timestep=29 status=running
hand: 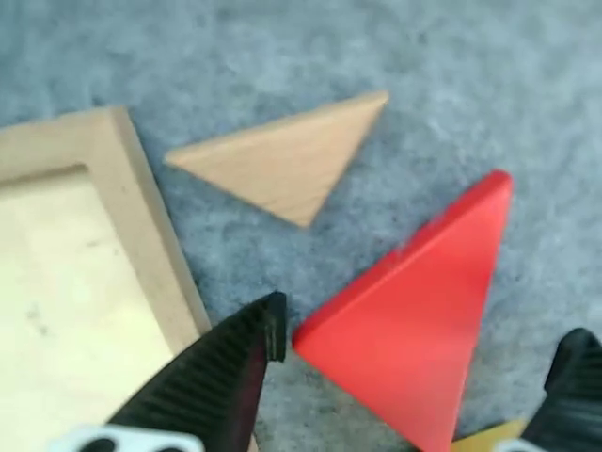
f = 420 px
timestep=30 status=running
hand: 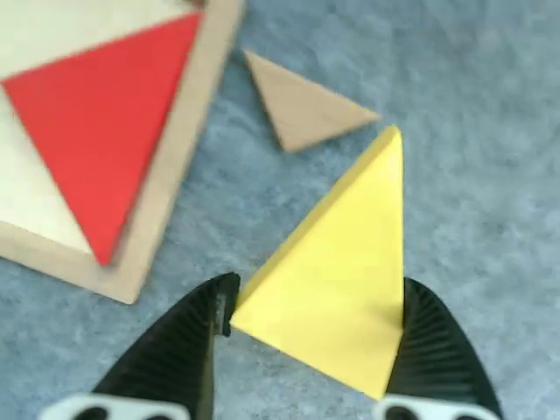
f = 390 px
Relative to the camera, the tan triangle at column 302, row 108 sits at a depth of 12.3 cm.
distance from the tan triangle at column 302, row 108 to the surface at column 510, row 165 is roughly 7.4 cm
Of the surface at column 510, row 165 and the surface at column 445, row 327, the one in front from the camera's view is the surface at column 445, row 327.
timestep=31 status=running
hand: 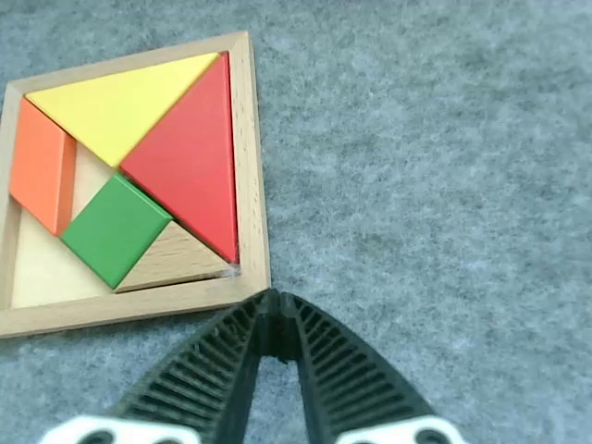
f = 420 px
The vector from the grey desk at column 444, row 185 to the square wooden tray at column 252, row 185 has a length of 7.1 cm.
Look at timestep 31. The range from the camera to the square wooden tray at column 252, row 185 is 15.7 cm.
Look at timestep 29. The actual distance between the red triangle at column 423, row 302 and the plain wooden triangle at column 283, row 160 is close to 4.9 cm.
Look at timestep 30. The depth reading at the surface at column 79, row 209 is 13.8 cm.
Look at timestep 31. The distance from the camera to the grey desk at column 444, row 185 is 15.1 cm.
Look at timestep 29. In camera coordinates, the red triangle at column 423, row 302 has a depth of 10.4 cm.
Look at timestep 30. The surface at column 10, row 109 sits 13.4 cm from the camera.
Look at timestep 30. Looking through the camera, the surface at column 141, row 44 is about 11.8 cm away.
